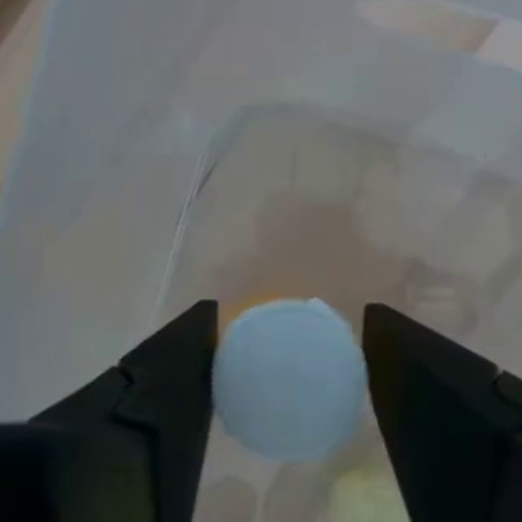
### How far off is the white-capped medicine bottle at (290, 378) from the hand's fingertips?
Roughly 2.1 centimetres

